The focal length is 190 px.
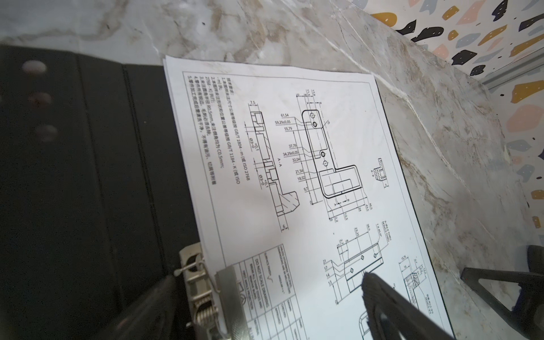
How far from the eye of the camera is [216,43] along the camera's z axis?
5.50 inches

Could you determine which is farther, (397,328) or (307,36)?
(307,36)

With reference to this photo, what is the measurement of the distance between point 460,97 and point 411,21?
6.82 inches

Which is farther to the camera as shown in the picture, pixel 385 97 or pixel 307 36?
pixel 385 97

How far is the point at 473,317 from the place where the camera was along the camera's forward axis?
221 mm

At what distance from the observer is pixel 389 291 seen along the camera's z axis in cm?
7.7

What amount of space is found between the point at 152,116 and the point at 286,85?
0.106 metres

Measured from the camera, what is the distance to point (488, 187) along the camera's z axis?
0.331 meters

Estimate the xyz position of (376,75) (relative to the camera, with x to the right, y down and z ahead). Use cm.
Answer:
(13.5, -12.0, 23.6)

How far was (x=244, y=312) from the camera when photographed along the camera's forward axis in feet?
0.350

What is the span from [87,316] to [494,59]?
0.723m

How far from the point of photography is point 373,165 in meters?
0.193

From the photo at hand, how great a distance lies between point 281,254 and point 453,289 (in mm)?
230

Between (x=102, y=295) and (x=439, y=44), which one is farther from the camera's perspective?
(x=439, y=44)

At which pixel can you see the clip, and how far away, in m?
[203,282], 0.101 m

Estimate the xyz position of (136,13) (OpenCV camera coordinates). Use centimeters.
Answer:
(-8.1, -9.6, 11.8)

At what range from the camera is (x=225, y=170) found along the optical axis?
0.120m

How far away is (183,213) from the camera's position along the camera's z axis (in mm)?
104
